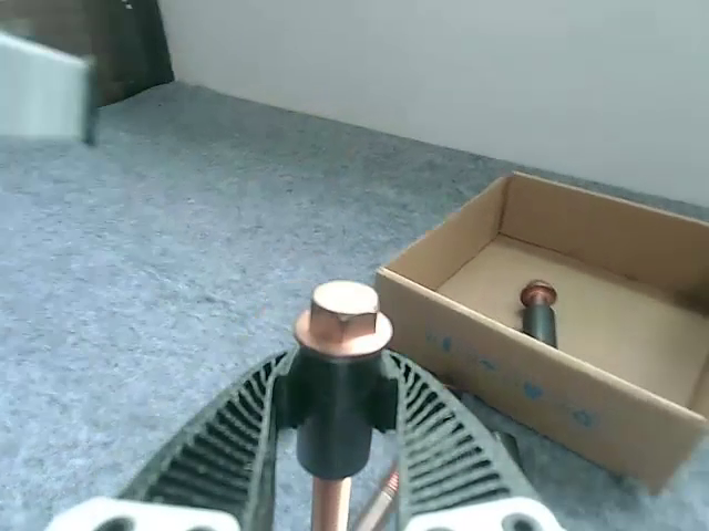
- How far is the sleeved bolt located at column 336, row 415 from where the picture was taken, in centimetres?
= 11.0
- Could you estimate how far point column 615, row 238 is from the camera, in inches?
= 12.4
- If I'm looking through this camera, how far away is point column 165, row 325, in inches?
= 11.9
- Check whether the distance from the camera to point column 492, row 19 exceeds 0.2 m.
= Yes.
